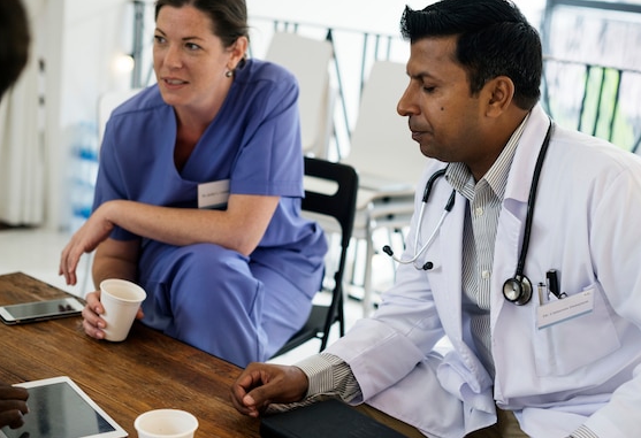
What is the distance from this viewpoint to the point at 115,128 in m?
2.15

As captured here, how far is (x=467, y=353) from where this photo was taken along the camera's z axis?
1.61 meters

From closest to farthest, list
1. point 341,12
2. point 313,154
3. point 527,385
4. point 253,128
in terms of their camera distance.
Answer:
point 527,385
point 253,128
point 313,154
point 341,12

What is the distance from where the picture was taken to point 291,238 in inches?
88.4

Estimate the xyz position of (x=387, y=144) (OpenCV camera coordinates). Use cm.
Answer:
(27, -30, 375)

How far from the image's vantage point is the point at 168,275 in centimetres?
203

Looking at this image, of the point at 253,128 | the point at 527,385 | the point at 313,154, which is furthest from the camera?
the point at 313,154

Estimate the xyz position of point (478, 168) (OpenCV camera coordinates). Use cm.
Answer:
(28, -9, 162)

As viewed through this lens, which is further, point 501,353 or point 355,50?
point 355,50

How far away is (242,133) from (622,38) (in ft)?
16.2

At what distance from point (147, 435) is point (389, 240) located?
337 cm

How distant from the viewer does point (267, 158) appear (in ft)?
6.92

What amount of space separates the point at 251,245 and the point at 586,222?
859 mm

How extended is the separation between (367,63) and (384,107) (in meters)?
2.51

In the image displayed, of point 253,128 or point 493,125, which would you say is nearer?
point 493,125

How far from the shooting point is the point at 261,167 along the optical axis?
82.6 inches

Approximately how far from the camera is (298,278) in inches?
88.5

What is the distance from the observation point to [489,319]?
1628 millimetres

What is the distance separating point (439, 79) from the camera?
1567 mm

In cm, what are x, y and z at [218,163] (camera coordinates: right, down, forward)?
(-23, -13, 213)

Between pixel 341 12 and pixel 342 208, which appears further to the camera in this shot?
pixel 341 12

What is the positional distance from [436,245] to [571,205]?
313mm

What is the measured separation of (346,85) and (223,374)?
4.73m
